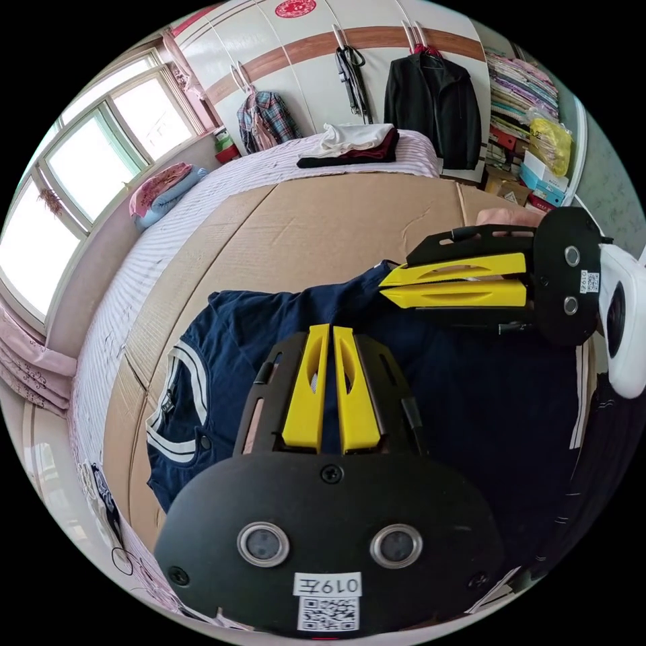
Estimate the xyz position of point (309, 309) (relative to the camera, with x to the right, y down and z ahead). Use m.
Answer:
(-0.027, -0.026, 0.289)

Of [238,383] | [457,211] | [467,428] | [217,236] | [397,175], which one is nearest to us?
[467,428]

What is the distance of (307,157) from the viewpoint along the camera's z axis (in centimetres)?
62.0

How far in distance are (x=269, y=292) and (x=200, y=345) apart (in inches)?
7.20

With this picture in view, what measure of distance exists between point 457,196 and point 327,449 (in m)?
0.625

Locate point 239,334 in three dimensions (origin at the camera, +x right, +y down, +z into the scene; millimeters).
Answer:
(-154, 13, 310)

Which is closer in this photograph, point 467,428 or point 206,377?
point 467,428

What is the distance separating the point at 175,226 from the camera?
35.75 inches

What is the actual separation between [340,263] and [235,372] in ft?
0.890

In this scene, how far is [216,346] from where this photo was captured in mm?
331

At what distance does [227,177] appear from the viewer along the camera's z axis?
103.5 centimetres

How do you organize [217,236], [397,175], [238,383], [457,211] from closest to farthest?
[238,383] < [457,211] < [397,175] < [217,236]

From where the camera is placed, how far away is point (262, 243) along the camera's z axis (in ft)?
1.460

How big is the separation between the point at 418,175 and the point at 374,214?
0.883 feet

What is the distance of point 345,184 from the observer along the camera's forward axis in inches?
18.72

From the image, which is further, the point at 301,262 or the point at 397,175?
the point at 397,175

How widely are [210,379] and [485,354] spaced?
0.440 metres

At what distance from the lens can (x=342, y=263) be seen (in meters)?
0.345

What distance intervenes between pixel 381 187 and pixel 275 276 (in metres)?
0.385

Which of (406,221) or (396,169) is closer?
(406,221)

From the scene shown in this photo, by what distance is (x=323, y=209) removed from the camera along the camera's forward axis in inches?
17.41

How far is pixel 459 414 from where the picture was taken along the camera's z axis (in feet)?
0.602

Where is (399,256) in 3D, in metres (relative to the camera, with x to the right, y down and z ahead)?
(0.132, -0.130, 0.318)
